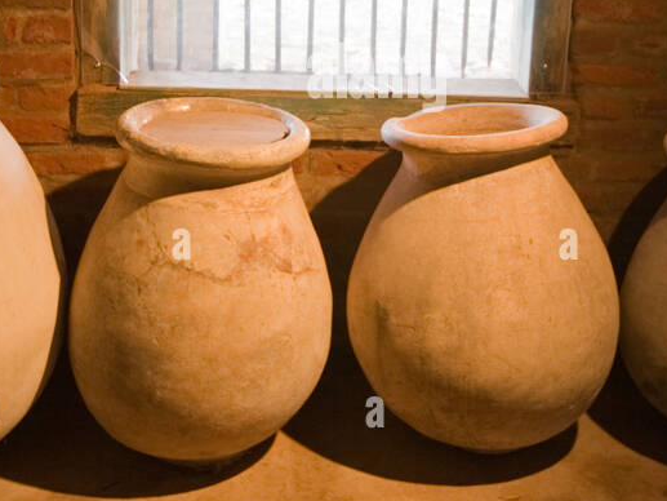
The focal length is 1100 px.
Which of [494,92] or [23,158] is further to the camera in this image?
[494,92]

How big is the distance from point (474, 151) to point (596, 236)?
18.5 inches

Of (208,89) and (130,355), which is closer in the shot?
(130,355)

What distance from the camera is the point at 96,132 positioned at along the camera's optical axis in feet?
10.8

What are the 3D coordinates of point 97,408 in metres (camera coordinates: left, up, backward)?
(0.60, -0.40, -2.90)

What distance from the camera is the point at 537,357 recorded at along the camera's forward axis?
283 cm

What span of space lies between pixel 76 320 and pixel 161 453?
15.9 inches

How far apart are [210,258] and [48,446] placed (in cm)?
82

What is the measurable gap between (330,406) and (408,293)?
0.66m

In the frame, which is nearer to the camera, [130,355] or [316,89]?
[130,355]

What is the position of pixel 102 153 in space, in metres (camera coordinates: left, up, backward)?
(0.69, 0.29, -3.31)

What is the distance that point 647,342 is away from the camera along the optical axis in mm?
3055

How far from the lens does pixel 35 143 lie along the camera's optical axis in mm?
3294

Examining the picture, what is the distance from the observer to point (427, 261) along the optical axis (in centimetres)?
286

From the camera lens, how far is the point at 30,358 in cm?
279

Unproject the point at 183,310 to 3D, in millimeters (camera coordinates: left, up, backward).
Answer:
(360, -141, -2703)

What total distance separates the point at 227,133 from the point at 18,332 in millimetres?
730

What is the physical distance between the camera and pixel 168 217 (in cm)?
273

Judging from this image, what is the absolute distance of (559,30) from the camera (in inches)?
129

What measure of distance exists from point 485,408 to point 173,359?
81 centimetres

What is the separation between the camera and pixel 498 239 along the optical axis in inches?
112
